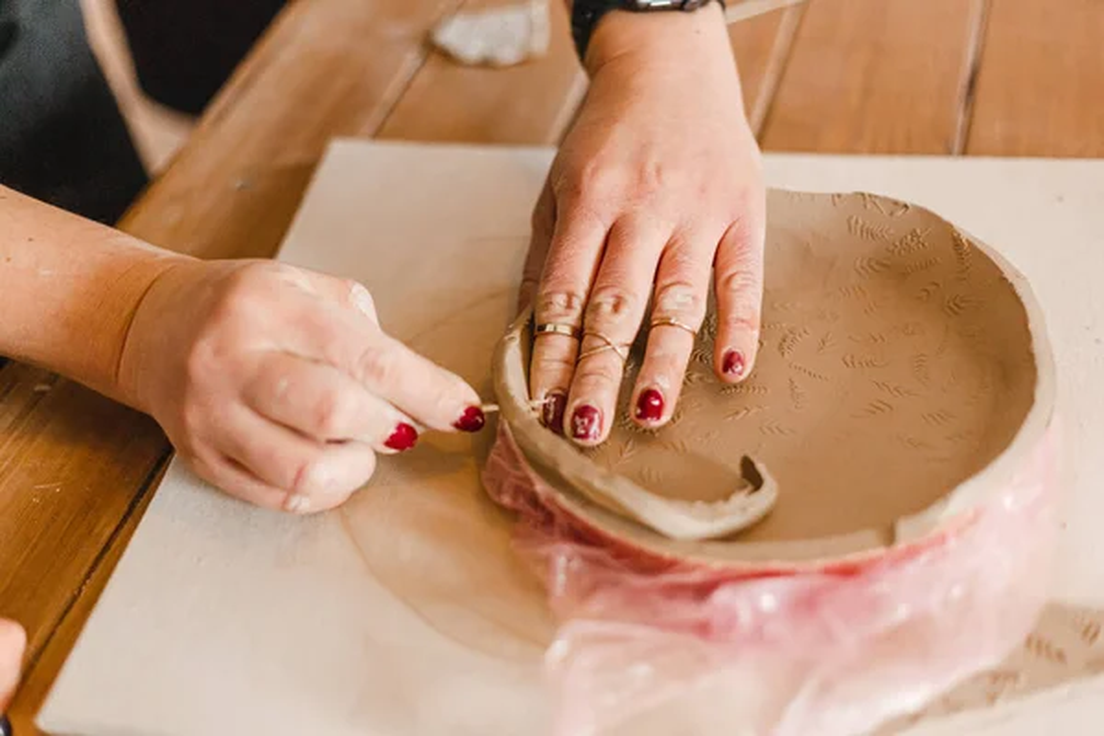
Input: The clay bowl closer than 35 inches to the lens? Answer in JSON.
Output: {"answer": true}
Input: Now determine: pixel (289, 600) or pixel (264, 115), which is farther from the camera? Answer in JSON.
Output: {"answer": "pixel (264, 115)"}
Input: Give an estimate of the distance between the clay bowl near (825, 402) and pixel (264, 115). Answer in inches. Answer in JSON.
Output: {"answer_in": 14.0}
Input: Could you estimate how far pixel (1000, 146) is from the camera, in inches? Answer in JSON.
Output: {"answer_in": 29.5}
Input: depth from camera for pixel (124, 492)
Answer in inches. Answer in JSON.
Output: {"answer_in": 24.6}
